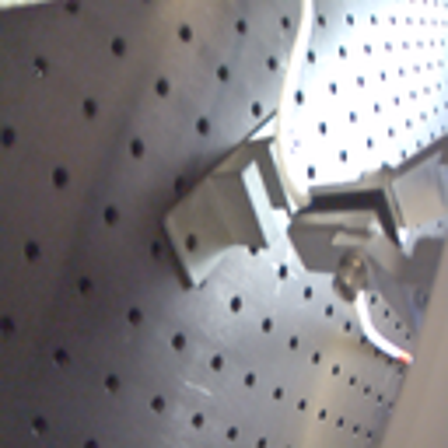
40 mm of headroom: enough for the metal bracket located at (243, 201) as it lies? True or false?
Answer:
true
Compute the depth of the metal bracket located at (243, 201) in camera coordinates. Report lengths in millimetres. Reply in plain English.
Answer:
The scene depth at the metal bracket located at (243, 201) is 159 mm.
